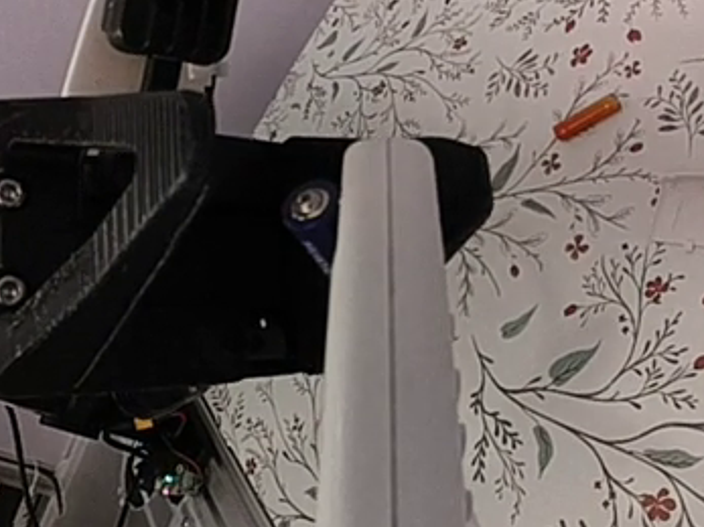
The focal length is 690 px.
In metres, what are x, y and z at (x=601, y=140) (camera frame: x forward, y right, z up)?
(0.374, 0.142, 0.071)

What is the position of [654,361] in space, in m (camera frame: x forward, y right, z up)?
(0.299, 0.140, -0.045)

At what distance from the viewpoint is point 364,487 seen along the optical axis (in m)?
0.070

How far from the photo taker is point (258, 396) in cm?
54.3

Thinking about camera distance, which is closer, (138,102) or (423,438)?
(423,438)

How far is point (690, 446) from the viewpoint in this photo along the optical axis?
269 millimetres

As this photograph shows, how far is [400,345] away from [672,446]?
9.62 inches

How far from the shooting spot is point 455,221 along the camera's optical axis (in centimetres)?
13.9

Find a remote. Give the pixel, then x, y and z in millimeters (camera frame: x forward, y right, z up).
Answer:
(388, 446), at (74, 4, -20)

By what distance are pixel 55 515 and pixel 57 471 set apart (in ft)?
0.202

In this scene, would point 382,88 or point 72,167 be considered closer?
point 72,167

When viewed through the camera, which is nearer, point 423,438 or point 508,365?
point 423,438

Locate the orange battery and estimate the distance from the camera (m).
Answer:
(589, 116), 0.376 m

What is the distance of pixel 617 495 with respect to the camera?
11.29 inches

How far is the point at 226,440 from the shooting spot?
0.554 meters

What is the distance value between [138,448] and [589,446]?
465 millimetres

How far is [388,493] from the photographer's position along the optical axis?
0.070m

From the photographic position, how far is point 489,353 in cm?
38.0

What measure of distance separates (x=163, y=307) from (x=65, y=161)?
0.045 metres
